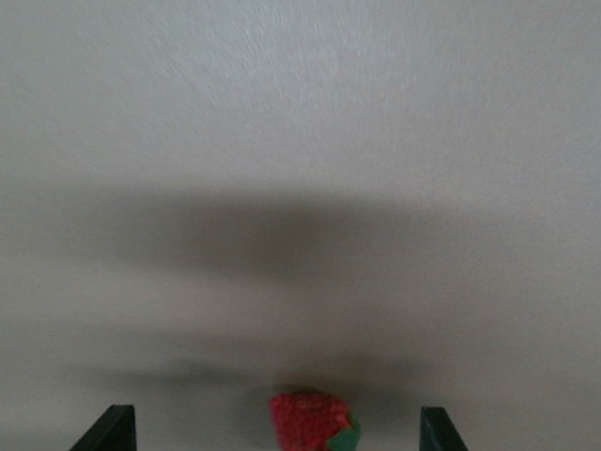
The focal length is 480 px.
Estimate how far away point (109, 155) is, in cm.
17.9
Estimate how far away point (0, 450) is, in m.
0.201
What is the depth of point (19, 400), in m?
0.197
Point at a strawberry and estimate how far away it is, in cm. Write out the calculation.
Location: (318, 429)
Edges: (277, 435), (359, 435)
Span in the image = 359 - 277 = 82 px
Physical span ~ 3.2 cm
Distance = focal length * physical span / span in the image = 480 * 3.2 / 82 = 18.7 cm
